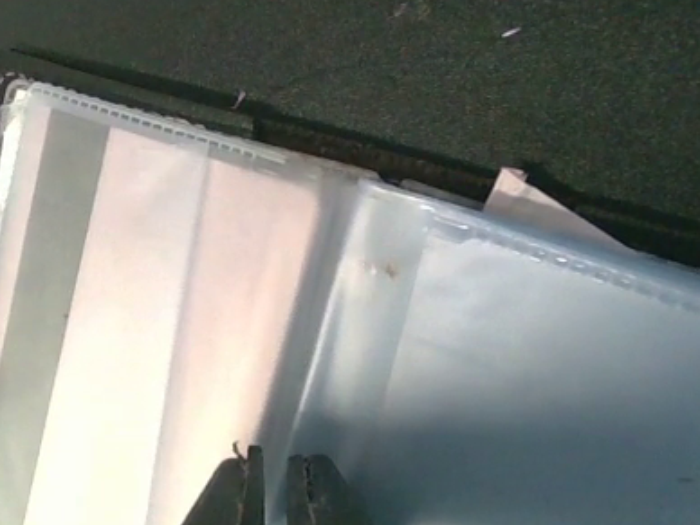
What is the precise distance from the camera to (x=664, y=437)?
0.244 feet

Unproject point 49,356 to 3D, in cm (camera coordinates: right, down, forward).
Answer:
(-4.9, 1.5, 10.9)

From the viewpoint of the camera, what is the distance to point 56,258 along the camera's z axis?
0.353 feet

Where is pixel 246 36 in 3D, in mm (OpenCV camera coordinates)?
(-15, -33, 101)

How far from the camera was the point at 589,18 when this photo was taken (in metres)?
0.08

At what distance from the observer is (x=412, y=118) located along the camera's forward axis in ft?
0.30

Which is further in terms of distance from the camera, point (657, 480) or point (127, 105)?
point (127, 105)

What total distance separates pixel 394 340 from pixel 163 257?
0.04m

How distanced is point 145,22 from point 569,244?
0.235ft

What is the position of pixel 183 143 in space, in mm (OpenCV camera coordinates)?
(-24, -17, 98)

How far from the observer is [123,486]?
4.12 inches

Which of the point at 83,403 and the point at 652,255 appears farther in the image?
the point at 83,403

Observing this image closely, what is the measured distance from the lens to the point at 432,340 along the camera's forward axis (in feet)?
0.28

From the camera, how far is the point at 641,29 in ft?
0.27

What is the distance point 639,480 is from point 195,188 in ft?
0.21

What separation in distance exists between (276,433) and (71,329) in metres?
0.04

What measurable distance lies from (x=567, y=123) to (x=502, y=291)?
22mm

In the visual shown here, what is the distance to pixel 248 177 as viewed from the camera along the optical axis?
94 mm

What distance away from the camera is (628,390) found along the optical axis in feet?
0.25

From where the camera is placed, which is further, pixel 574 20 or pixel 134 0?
pixel 134 0

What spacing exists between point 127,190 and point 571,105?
0.06 m
